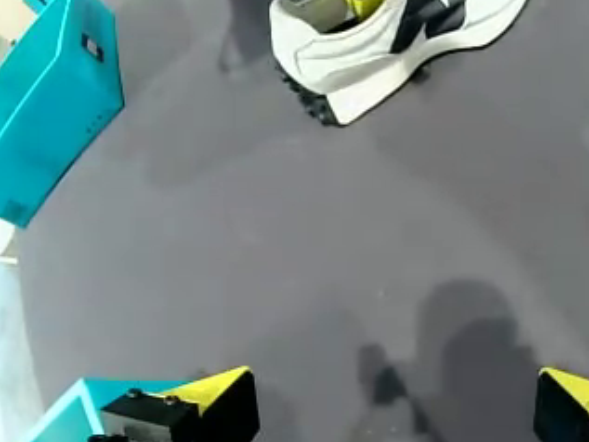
<question>What is the depth value of the spot at pixel (469, 127)?
1: 29.9 cm
2: 104.1 cm
3: 55.8 cm</question>
<answer>1</answer>
<question>From the camera, how far is the spot at pixel (240, 119)?
1: 85.7 cm
2: 41.2 cm</question>
<answer>2</answer>
<question>Which of the spot at pixel (578, 127) and the spot at pixel (97, 90) is the camera farther from?
1: the spot at pixel (97, 90)
2: the spot at pixel (578, 127)</question>
<answer>1</answer>
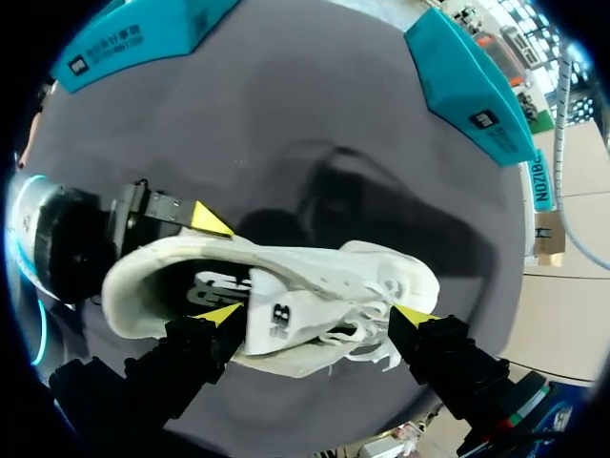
<question>What is the depth value of the spot at pixel (331, 68)?
1: 12.2 cm
2: 6.8 cm
3: 21.8 cm</question>
<answer>3</answer>
<question>From the camera, how far is the spot at pixel (248, 227)?
1: 18.6 cm
2: 36.9 cm</question>
<answer>1</answer>
<question>Which of the spot at pixel (448, 178) and the spot at pixel (233, 83) is the camera farther from?
1: the spot at pixel (233, 83)
2: the spot at pixel (448, 178)</question>
<answer>2</answer>
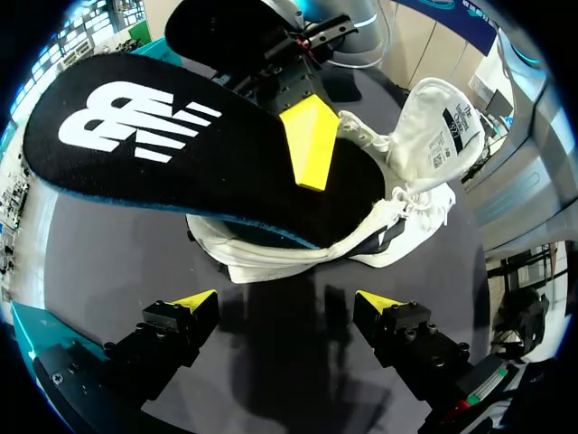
<question>What is the depth value of the spot at pixel (229, 323)?
1: 16.9 cm
2: 48.8 cm
3: 28.8 cm
4: 10.0 cm</question>
<answer>1</answer>
<question>From the camera, how far is the spot at pixel (280, 70)?
1: 13.0 cm
2: 8.4 cm</question>
<answer>2</answer>
<question>Which of the spot at pixel (159, 227) and the spot at pixel (199, 369) is the camera farther from?
1: the spot at pixel (199, 369)
2: the spot at pixel (159, 227)</question>
<answer>2</answer>
